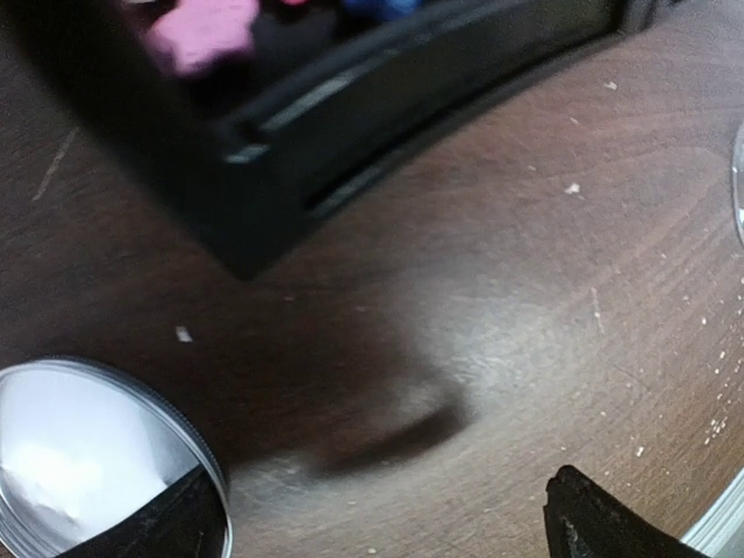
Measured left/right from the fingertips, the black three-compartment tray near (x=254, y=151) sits 0.7 in left.
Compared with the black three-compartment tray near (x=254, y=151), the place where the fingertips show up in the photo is lower.
